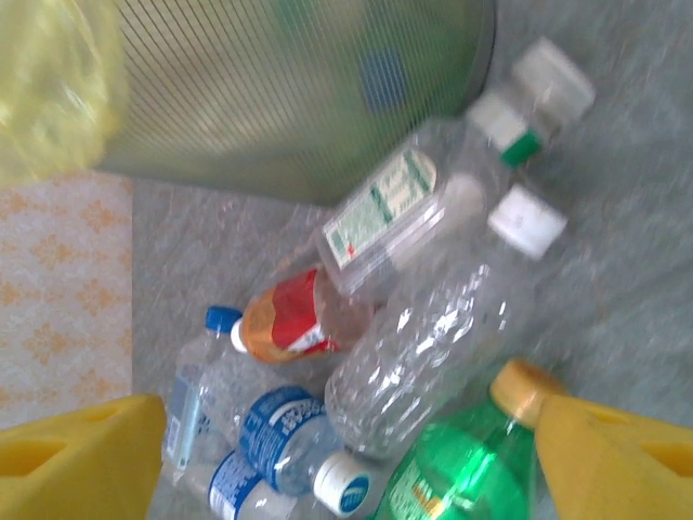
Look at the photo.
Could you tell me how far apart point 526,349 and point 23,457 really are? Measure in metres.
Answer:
0.216
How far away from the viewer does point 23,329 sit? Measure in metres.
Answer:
0.597
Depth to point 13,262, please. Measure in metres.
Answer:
0.613
